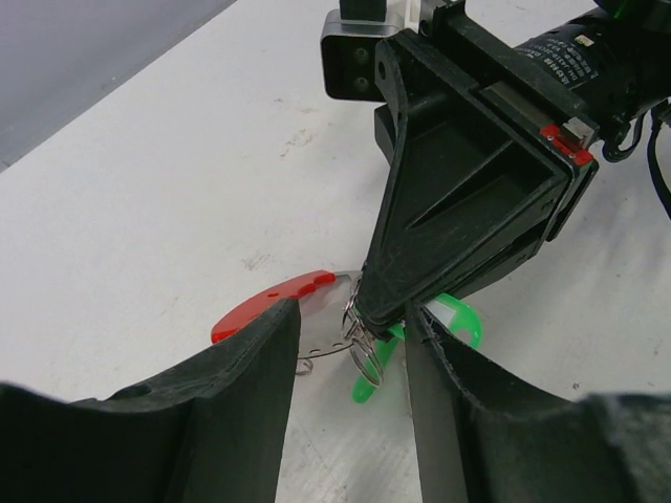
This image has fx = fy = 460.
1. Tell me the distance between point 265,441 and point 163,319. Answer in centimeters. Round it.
24 centimeters or so.
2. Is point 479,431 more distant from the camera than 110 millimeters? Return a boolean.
False
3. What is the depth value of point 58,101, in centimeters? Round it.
About 47 centimeters.
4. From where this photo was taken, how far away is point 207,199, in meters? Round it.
Approximately 0.37 meters.
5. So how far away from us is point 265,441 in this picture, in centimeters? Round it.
Approximately 10 centimeters.
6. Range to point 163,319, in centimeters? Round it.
About 32 centimeters from the camera.
